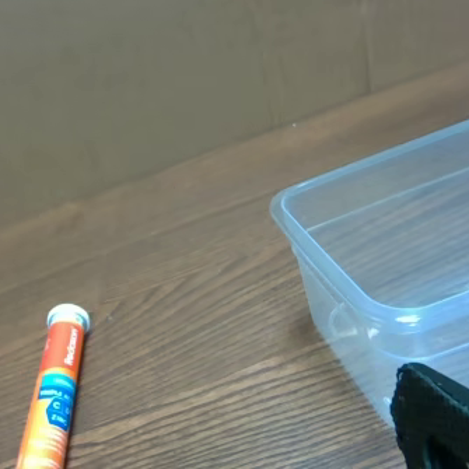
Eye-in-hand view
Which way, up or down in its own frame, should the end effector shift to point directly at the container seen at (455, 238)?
It's down.
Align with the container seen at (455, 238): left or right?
Right, that's it.
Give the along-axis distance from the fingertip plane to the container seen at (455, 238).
Looks like 237 mm.
